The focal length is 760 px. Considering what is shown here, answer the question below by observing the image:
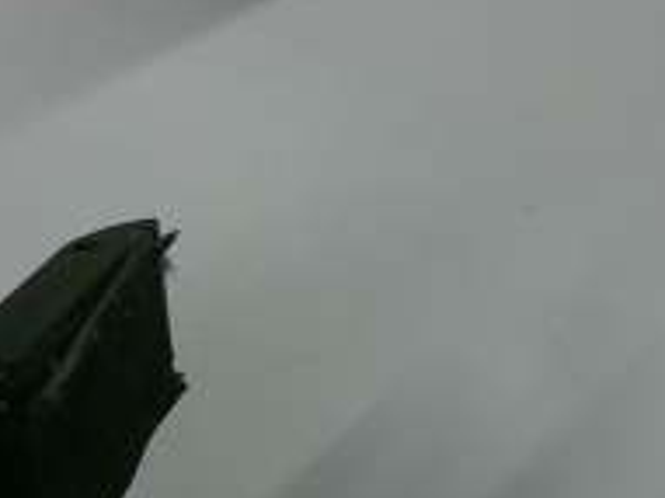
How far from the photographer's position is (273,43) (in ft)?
0.69

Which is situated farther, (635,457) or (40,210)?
(40,210)

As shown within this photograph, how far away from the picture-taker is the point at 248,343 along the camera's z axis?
151 mm

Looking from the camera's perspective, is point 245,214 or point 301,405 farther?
point 245,214

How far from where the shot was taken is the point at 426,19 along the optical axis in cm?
21.2

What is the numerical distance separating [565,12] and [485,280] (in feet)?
0.32

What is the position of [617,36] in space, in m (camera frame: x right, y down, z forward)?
(0.080, -0.059, 0.202)

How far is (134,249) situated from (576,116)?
5.09 inches

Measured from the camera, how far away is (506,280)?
0.511ft

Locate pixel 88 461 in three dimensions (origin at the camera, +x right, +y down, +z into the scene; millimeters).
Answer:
(-24, 21, 77)

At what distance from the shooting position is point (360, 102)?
192 mm

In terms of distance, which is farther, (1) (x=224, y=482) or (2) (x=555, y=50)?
(2) (x=555, y=50)

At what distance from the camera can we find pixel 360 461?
0.442ft

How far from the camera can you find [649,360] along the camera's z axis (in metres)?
0.14

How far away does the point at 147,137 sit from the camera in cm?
18.9

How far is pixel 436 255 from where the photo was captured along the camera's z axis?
0.16 m

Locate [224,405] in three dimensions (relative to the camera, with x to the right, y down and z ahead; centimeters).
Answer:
(-2.0, 2.9, 14.3)

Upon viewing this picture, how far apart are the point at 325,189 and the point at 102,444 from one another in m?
0.10

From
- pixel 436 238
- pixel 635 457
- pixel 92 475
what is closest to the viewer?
pixel 92 475

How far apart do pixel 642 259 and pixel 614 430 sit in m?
0.04

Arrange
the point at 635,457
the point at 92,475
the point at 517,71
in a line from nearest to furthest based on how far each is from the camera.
1. the point at 92,475
2. the point at 635,457
3. the point at 517,71

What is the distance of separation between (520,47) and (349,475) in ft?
0.41

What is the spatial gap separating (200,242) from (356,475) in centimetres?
6.3
